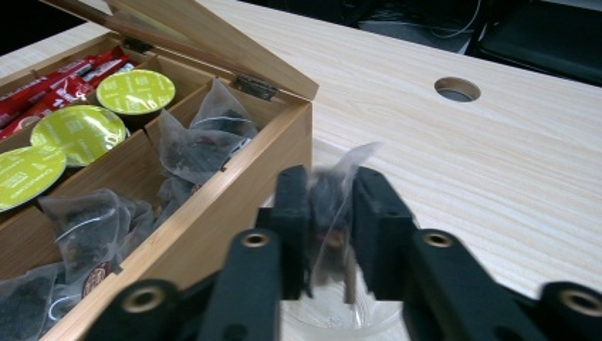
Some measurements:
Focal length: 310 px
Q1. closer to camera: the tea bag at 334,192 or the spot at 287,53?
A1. Between the tea bag at 334,192 and the spot at 287,53, the one that comes first in depth is the tea bag at 334,192.

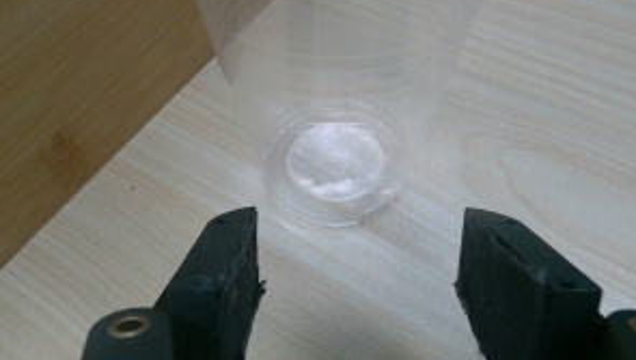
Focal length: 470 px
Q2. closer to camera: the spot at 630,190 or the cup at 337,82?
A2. Between the spot at 630,190 and the cup at 337,82, the one that comes first in depth is the cup at 337,82.

